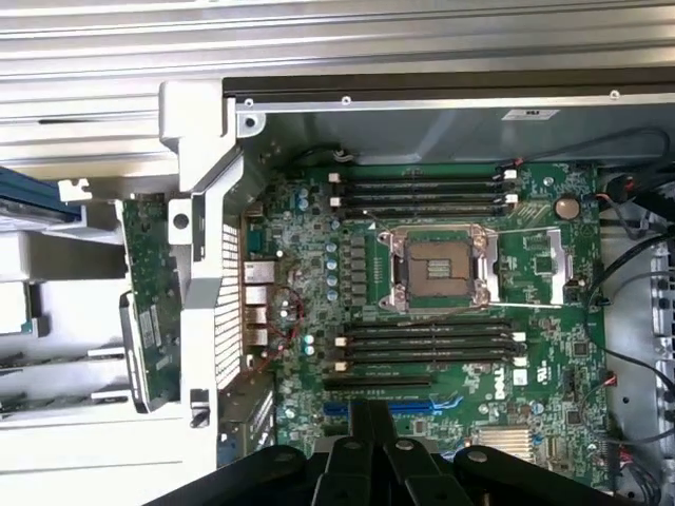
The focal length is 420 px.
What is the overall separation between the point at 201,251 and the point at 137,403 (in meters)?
0.15

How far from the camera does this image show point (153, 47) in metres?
0.39

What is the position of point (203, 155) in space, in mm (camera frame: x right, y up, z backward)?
(-69, 53, -214)

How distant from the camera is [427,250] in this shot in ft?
1.17

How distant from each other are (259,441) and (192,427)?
0.10 m

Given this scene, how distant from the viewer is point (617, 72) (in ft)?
0.69

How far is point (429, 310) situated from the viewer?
0.36 meters

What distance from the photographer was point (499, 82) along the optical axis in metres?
0.21

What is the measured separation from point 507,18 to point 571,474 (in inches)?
16.09

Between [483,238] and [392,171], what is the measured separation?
0.318 feet

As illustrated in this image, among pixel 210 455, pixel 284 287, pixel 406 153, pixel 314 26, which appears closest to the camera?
pixel 210 455

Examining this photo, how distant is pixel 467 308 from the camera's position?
0.36 m

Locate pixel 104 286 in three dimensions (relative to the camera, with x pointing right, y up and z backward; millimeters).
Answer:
(-209, -26, -373)

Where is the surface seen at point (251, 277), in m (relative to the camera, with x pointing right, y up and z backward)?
(-0.067, -0.016, -0.329)

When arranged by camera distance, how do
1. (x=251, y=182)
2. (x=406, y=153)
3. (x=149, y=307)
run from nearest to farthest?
1. (x=251, y=182)
2. (x=149, y=307)
3. (x=406, y=153)

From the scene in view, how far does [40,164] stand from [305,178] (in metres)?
0.25

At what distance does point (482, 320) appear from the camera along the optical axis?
354 millimetres

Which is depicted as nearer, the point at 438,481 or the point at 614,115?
the point at 438,481

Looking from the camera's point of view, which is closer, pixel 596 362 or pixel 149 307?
pixel 149 307

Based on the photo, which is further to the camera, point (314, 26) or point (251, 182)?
point (314, 26)

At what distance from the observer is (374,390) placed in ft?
1.16

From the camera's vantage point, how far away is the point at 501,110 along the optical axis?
0.801 ft

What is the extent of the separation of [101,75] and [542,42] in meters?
0.41
